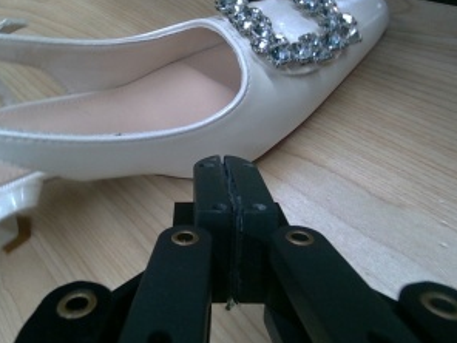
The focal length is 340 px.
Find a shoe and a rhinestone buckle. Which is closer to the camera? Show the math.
Shoe: pixel (190, 91), depth ≈ 16.7 cm
Rhinestone buckle: pixel (317, 47), depth ≈ 12.7 cm
Comparison: 12.7 < 16.7
Closer: rhinestone buckle
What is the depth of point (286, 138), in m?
0.152
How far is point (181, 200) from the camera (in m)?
0.154
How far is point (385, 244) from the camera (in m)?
0.118
